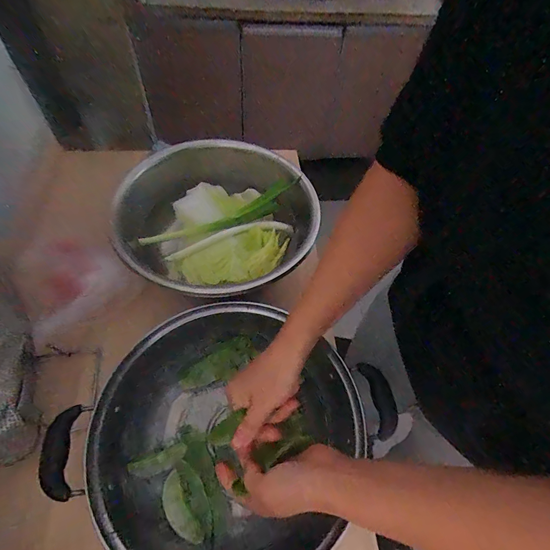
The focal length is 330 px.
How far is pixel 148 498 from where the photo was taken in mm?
329

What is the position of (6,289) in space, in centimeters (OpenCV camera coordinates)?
(-31.2, 1.6, 38.2)

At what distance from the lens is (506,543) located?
0.671 feet

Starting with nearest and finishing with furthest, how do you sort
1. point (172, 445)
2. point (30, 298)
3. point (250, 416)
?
point (250, 416)
point (172, 445)
point (30, 298)

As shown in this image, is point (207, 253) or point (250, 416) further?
point (207, 253)

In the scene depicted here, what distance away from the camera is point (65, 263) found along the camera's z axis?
1.359ft

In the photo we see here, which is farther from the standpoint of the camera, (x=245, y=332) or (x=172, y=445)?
(x=245, y=332)

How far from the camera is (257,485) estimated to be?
0.289 m

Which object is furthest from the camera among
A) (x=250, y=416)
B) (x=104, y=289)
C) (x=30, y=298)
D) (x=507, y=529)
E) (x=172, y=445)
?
(x=104, y=289)

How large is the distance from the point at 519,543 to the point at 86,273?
1.601 feet

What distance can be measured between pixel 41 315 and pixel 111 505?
23.6 centimetres

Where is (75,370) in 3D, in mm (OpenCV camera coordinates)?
(-258, 123, 425)

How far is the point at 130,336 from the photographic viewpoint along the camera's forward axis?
1.547ft

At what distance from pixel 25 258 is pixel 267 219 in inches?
12.52

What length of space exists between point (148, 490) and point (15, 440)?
165mm

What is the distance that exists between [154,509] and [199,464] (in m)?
0.055

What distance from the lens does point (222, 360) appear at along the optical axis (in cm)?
42.5

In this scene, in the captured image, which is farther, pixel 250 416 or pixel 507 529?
pixel 250 416

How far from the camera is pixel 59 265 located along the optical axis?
0.411 meters

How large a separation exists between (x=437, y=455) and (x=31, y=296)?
0.485 m

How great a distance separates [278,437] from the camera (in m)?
0.328

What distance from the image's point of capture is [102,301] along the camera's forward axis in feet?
1.476

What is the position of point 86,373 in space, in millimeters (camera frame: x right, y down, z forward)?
(-247, 128, 432)
